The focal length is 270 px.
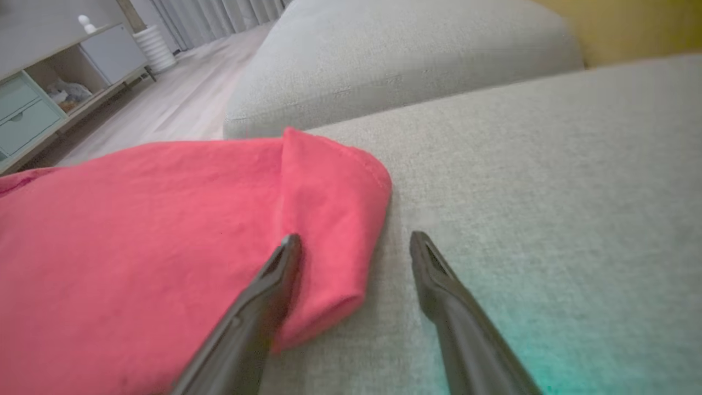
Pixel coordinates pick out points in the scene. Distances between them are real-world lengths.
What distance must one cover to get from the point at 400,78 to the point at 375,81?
32 mm

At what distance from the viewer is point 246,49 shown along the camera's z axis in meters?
2.211

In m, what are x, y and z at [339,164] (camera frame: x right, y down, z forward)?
(-0.005, -0.025, 0.123)

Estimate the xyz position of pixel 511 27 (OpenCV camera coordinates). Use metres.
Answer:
(0.209, -0.250, 0.342)

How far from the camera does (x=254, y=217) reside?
0.397ft

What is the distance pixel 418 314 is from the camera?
0.299ft

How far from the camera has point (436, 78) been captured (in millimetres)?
347

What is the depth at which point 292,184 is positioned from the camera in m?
0.116

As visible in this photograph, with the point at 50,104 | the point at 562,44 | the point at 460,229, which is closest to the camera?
the point at 460,229

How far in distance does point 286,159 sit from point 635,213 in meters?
0.141

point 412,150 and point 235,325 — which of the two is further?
point 412,150

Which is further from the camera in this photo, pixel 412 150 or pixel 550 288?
pixel 412 150

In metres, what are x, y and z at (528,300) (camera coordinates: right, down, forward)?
(0.057, 0.026, 0.086)

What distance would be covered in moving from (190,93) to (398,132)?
207.7 cm

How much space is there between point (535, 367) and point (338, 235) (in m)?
0.072

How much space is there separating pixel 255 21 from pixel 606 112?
3.630m

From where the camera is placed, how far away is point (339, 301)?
87mm

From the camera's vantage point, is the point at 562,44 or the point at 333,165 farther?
the point at 562,44

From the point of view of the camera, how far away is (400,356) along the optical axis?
84mm

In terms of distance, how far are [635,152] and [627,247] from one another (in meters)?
0.061

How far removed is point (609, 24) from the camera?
0.323 m

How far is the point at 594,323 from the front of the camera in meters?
0.077

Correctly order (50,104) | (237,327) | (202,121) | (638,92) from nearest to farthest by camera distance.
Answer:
1. (237,327)
2. (638,92)
3. (202,121)
4. (50,104)
